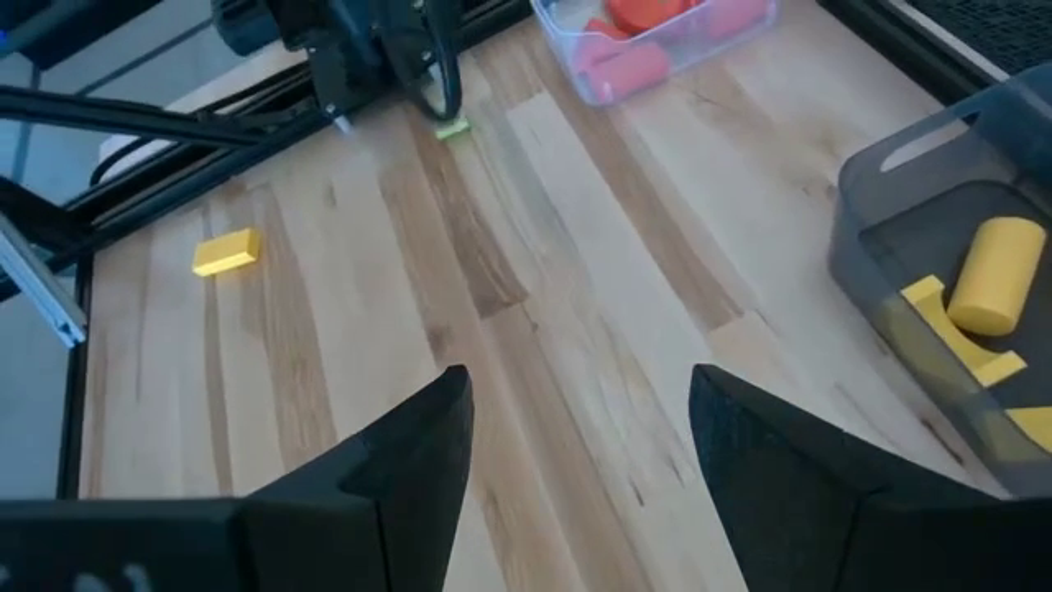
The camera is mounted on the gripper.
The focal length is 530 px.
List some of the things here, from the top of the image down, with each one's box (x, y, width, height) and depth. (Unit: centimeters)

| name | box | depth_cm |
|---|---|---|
| clear plastic container | [531, 0, 246, 105] | 42.8 |
| red block | [572, 18, 58, 56] | 41.5 |
| red block | [587, 43, 84, 61] | 43.3 |
| clear plastic container | [828, 66, 224, 431] | 33.9 |
| small green block | [436, 115, 34, 26] | 49.3 |
| yellow cylinder | [947, 217, 100, 120] | 28.4 |
| yellow rectangular block | [192, 229, 68, 47] | 48.5 |
| yellow arch block | [901, 275, 125, 113] | 28.8 |

